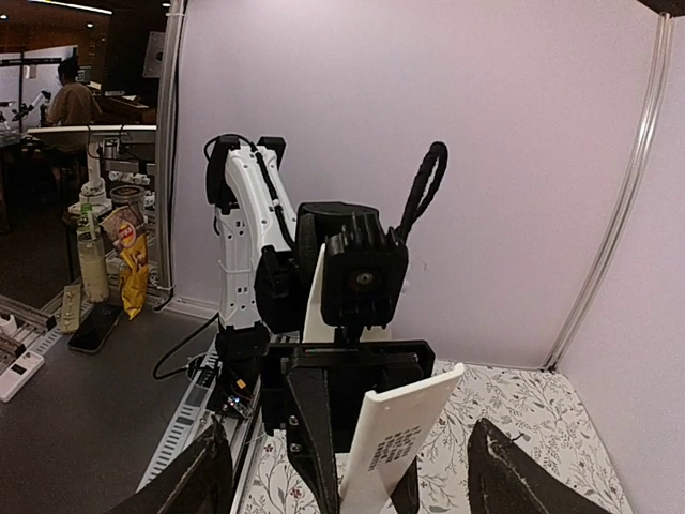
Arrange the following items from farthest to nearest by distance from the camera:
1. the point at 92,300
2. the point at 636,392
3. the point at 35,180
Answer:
1. the point at 35,180
2. the point at 92,300
3. the point at 636,392

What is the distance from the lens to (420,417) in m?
0.096

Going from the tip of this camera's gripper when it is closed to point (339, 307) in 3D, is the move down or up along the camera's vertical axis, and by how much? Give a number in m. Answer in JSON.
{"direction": "up", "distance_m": 0.028}

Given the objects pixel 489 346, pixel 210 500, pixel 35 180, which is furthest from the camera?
pixel 35 180

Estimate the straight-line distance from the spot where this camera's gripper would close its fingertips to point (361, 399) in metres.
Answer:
0.104

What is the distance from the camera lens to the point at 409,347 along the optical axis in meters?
0.210

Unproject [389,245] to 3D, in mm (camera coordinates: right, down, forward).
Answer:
(19, -4, 150)

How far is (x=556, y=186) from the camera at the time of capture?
0.690 metres

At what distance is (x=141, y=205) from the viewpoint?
80.0cm

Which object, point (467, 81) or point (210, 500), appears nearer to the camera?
point (210, 500)

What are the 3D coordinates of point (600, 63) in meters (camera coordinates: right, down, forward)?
(0.545, -0.404, 0.569)

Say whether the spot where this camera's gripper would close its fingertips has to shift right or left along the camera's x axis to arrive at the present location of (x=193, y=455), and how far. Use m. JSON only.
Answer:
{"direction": "left", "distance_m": 0.037}

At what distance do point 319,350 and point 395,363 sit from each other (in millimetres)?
42

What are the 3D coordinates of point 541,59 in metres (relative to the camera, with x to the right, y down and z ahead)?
(0.392, -0.388, 0.584)

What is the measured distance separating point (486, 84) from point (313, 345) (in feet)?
2.080

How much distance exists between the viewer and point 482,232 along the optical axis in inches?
29.23

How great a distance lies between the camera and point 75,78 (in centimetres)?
236.1

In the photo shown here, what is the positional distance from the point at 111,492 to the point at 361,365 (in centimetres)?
48.2

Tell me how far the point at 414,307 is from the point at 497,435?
759mm

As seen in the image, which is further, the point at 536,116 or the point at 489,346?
the point at 489,346

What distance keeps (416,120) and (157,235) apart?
0.608 meters

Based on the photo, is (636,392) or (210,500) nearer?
(210,500)

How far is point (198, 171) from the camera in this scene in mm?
716

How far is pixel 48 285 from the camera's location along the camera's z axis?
1.844 m

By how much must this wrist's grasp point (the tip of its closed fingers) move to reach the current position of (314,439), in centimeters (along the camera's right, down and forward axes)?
(-1.5, 3.0, 5.4)

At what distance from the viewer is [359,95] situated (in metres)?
0.644

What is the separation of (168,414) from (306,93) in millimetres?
631
